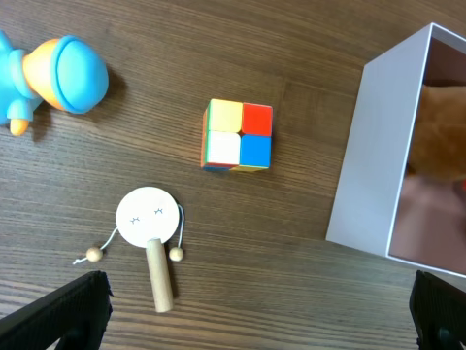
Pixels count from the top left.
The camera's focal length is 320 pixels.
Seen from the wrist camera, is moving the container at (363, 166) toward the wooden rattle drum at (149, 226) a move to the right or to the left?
Left
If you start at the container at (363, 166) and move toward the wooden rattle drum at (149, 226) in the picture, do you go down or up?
Down
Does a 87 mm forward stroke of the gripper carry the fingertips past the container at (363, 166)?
No
